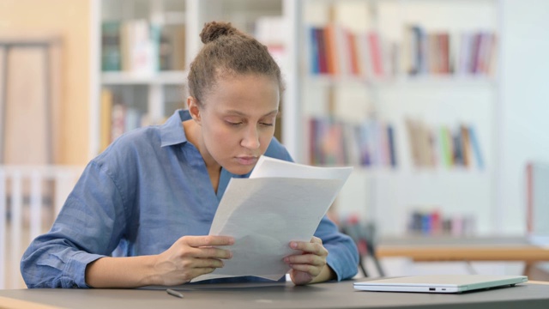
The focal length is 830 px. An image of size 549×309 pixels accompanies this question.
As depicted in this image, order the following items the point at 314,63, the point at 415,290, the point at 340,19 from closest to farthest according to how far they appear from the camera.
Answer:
1. the point at 415,290
2. the point at 314,63
3. the point at 340,19

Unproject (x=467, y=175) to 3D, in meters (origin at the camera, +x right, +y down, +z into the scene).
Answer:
(1.17, 0.13, 5.05)

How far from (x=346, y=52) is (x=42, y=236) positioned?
9.32 feet

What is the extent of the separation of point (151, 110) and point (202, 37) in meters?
2.52

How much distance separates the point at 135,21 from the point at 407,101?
173 cm

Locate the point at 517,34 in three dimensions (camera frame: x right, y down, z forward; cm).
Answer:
(149, -74, 512)

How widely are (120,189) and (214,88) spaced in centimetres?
28

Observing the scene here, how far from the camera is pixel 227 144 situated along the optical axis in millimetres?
1580

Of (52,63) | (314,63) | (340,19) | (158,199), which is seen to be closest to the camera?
(158,199)

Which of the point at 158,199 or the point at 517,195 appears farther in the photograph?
the point at 517,195

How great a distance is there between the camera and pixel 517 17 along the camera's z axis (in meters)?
5.12

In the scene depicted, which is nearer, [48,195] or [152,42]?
[152,42]

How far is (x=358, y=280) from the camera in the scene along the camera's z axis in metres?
1.72

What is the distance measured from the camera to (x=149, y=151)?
1.72 m

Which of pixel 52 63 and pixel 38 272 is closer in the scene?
pixel 38 272

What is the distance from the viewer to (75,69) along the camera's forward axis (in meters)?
5.96

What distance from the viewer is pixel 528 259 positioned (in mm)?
2928

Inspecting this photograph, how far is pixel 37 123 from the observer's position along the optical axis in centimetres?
590

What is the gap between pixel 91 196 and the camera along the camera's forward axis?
1612 millimetres

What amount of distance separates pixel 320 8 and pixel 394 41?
2.21 feet

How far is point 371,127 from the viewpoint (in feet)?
13.8

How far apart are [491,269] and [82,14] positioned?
3437 millimetres

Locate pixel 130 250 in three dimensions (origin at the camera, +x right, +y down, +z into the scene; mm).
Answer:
(-304, 203, 1768)
